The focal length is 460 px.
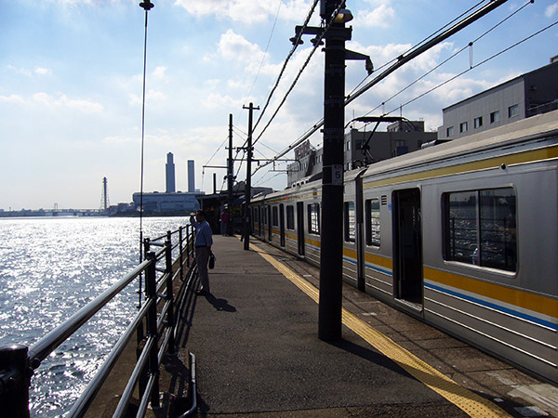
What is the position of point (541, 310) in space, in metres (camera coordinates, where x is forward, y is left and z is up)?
(4.13, -2.34, -0.91)

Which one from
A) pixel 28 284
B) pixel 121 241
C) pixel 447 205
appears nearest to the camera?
pixel 447 205

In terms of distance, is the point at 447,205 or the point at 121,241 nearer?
the point at 447,205

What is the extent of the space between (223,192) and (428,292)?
35.7 m

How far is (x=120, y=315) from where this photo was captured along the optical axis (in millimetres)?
14867

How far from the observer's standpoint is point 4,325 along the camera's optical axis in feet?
51.9

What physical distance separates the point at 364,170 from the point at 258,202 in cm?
1649

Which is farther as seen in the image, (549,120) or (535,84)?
(535,84)

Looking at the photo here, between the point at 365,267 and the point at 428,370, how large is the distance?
3941mm

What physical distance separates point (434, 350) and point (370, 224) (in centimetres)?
342

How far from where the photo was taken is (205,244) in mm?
8945

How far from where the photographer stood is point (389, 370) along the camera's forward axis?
15.2ft

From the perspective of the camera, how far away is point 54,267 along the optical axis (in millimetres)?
36312

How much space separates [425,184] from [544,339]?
8.43 ft

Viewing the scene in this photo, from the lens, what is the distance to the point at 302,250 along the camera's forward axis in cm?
1462

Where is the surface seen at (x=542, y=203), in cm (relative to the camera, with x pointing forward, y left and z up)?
(412, -235, 5)

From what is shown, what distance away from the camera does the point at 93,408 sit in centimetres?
358

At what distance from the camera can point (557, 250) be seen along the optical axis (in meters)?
3.95

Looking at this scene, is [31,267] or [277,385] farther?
[31,267]

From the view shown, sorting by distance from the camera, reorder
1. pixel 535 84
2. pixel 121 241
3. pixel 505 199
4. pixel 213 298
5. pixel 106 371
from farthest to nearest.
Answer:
pixel 121 241
pixel 535 84
pixel 213 298
pixel 505 199
pixel 106 371

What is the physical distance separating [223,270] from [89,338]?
401 centimetres

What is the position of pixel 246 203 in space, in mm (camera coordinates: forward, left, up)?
(20953, 1452, 231)

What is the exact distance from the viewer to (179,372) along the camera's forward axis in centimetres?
459
